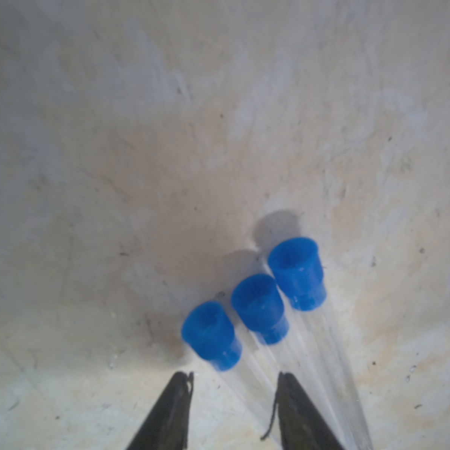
Q: wrist view, fingers at the test tube at 293,261, up or down? Answer in JSON.
A: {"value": "up"}
Q: How far do you have to raise or lower the gripper, in its own frame, to point straight at the blue cap at 208,330? Give it in millimetres. Answer in JSON. Count down as positive.
A: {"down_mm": -28}
Q: Looking at the image, how far left or right of the fingertips is the test tube at 293,261? Give it in millimetres. Answer in JSON. Count right as positive.
A: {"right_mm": 21}
